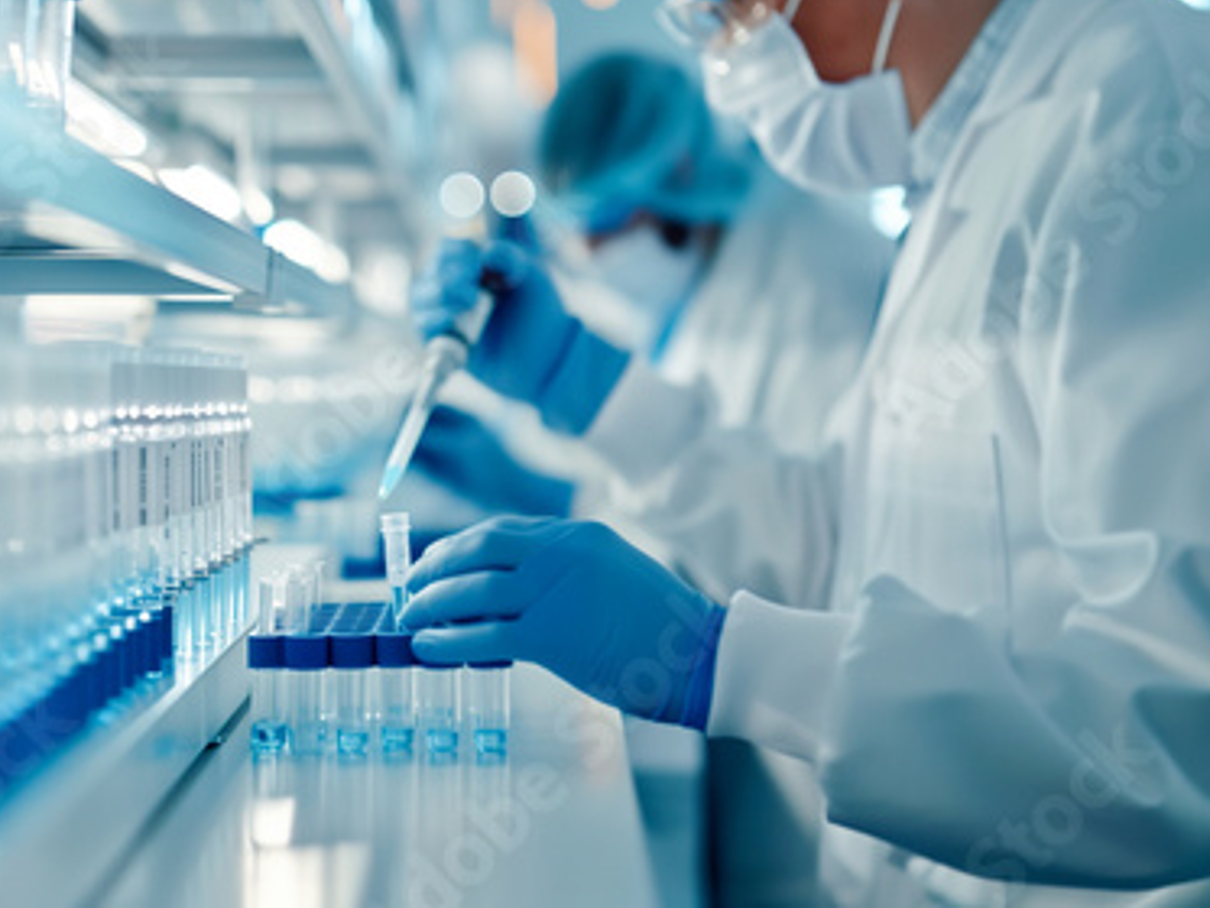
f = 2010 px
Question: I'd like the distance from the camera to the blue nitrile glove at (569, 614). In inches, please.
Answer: 41.5

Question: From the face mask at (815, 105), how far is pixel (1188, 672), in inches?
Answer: 20.3

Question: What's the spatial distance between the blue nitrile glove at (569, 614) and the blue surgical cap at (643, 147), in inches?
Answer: 40.1

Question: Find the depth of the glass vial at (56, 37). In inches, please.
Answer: 41.8

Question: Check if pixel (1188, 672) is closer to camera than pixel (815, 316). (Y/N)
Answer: Y

